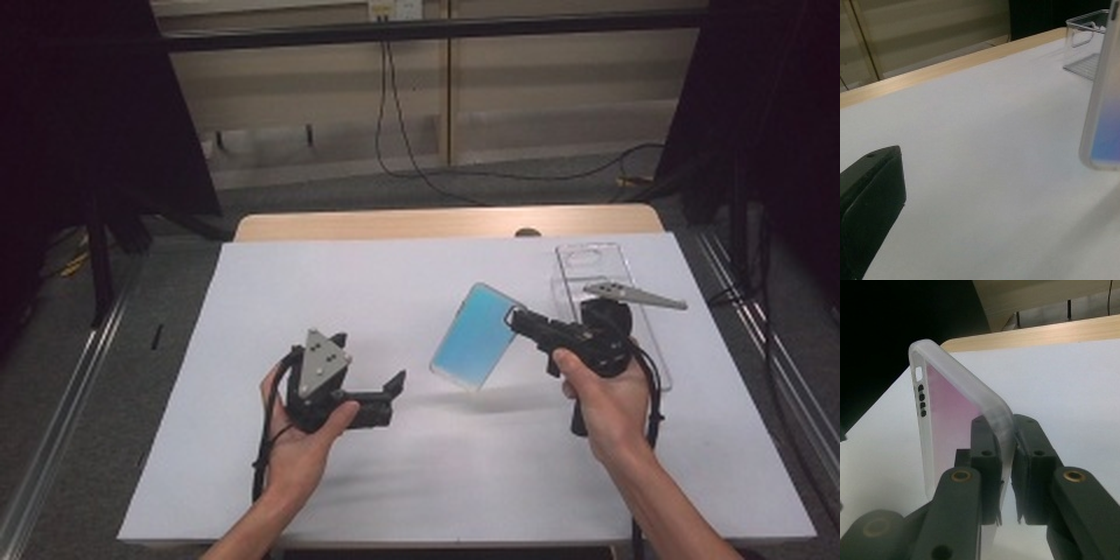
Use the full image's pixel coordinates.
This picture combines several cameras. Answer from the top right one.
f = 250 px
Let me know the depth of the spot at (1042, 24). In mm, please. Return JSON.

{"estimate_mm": 1273}

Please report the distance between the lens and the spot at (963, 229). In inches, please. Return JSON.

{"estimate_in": 8.0}

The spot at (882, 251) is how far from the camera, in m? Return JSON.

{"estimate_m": 0.193}

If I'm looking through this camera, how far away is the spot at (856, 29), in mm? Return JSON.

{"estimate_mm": 1294}

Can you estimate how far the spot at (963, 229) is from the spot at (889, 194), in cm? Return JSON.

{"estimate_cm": 13.1}

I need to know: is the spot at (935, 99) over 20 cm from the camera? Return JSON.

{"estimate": true}

